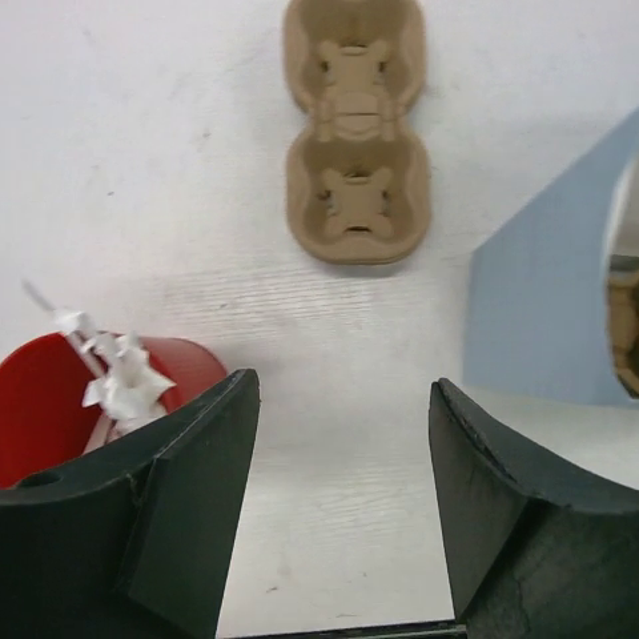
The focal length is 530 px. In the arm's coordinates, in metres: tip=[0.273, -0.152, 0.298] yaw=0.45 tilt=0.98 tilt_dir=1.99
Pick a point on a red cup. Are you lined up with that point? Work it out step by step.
Red cup: pixel (25, 435)
Going straight down, the gripper lands at: (340, 376)
Error right in the picture ≈ -0.188 m
Error up in the picture ≈ -0.037 m
Picture right, in the arm's axes = (cos(yaw), sin(yaw)) = (cos(0.45), sin(0.45)) = (0.900, 0.435)
Picture up, in the arm's axes = (-sin(yaw), cos(yaw)) = (-0.435, 0.900)
Move = error right × picture right + error up × picture up = -0.188 × (0.900, 0.435) + (-0.037) × (-0.435, 0.900) = (-0.153, -0.115) m
Goal = tip + move = (0.273, -0.152) + (-0.153, -0.115) = (0.120, -0.267) m
Distance to move = √((-0.153)² + (-0.115)²) = 0.191 m
Lined up (within 0.02 m)? 0.191 ≥ 0.02, so no
